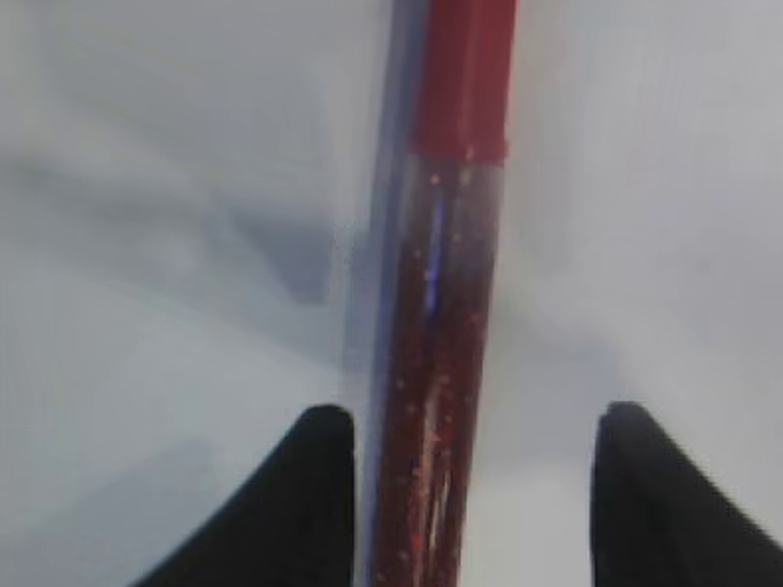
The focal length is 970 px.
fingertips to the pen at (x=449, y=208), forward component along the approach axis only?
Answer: 2.2cm.
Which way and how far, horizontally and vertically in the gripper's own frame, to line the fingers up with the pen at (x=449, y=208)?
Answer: Left 0.3cm; up 2.7cm.
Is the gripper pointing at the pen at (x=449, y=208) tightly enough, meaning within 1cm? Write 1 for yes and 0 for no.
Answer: 0
